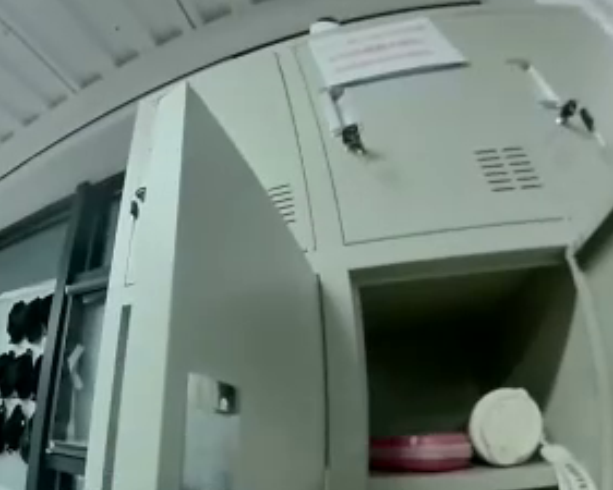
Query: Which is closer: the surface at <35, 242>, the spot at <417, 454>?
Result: the spot at <417, 454>
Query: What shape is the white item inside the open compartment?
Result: It looks round.
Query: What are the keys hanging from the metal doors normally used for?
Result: They are used for locking and unlocking the doors.
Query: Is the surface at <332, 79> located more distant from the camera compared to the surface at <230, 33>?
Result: no
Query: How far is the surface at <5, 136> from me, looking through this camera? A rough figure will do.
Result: 1.5 metres
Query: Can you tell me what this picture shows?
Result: It shows pale metal lockers seen at a tilt, with an open compartment holding a flat pinkish-red item and a round white one, and a dark-framed window or door off to the left.
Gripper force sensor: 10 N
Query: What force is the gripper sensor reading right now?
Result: The gripper force sensor reads 10 N.
